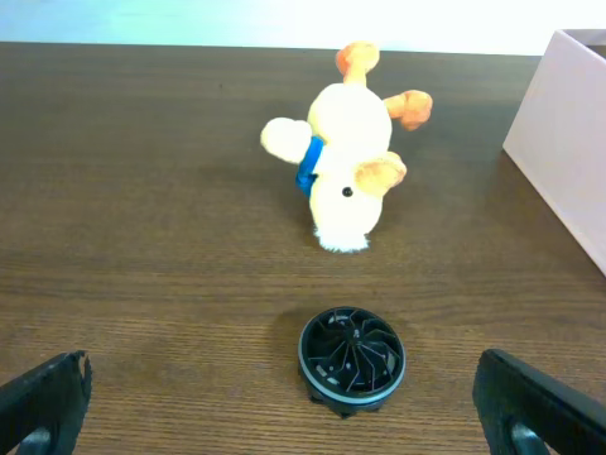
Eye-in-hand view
the spot at (x=336, y=244) depth estimate ... 11 inches
distance from camera to the spot at (x=164, y=164) ... 14 inches
the spot at (x=306, y=100)-the spot at (x=442, y=316) closer to camera ... the spot at (x=442, y=316)
camera depth of the spot at (x=302, y=161) ... 10 inches
lens-to-spot at (x=44, y=128) distance ... 15 inches
